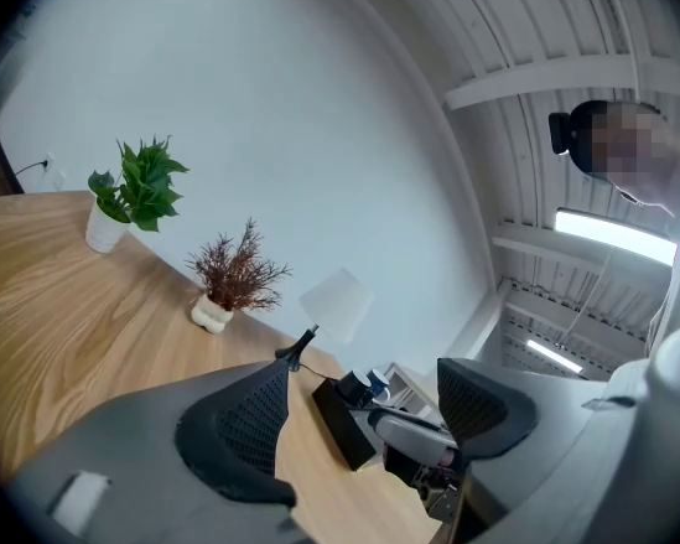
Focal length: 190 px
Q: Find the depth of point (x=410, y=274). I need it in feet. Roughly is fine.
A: That's 5 ft.
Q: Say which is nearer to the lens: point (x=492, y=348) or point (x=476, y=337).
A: Point (x=476, y=337) is closest.
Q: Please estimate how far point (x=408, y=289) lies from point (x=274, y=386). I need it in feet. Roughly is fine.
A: It comes to 5 ft.
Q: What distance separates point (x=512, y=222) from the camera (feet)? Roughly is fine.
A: It's 6 ft away.
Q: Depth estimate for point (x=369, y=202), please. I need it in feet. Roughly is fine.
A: I'd say 4 ft.
